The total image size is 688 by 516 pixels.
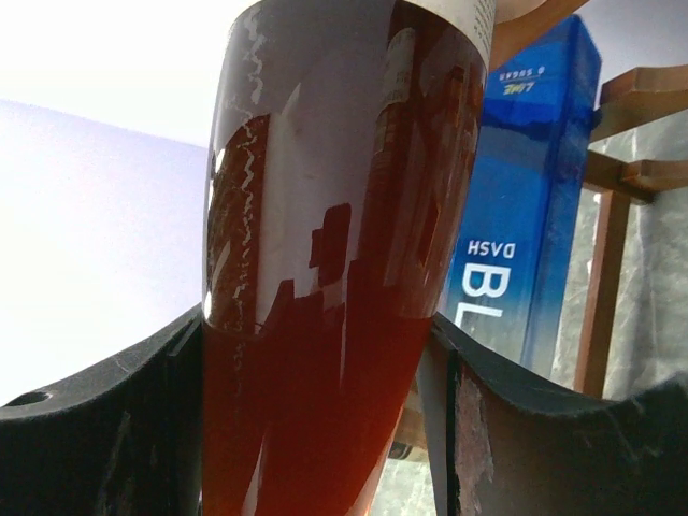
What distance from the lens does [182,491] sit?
103mm

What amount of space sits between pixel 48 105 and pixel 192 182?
279mm

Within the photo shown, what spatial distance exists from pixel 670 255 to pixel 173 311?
0.74 metres

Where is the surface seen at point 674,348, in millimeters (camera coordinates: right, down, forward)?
(258, 71, 363)

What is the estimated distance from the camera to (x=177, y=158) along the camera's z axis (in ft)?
2.85

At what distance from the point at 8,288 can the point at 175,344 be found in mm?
855

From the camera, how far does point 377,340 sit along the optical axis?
0.358ft

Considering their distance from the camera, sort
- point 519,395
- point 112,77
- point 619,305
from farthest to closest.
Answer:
1. point 112,77
2. point 619,305
3. point 519,395

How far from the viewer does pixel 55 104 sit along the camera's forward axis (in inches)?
32.33

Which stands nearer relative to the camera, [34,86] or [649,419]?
[649,419]

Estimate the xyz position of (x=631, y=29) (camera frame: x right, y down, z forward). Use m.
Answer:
(0.232, -0.184, 0.373)

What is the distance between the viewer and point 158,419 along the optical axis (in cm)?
9.0

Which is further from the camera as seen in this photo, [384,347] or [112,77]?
[112,77]

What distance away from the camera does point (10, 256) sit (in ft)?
2.56

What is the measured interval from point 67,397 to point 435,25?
0.10 m

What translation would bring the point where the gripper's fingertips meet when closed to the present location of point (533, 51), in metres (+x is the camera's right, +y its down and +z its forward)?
(0.127, -0.149, 0.145)

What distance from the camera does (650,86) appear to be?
0.26 metres

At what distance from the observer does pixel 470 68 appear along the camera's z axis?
0.359 feet

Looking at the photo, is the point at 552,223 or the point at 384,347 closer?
the point at 384,347

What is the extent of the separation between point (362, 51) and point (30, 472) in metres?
0.09

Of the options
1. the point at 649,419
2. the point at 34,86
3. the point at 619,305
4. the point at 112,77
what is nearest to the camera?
the point at 649,419

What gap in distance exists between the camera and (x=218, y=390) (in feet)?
0.37

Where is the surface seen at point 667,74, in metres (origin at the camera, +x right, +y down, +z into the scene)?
(0.179, -0.102, 0.257)

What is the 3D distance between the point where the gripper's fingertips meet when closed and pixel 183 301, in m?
0.76

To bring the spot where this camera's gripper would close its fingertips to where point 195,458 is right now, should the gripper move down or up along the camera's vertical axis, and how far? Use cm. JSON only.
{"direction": "down", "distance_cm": 3.0}

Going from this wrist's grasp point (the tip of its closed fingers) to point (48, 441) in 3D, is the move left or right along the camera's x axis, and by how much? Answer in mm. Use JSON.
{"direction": "left", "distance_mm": 29}
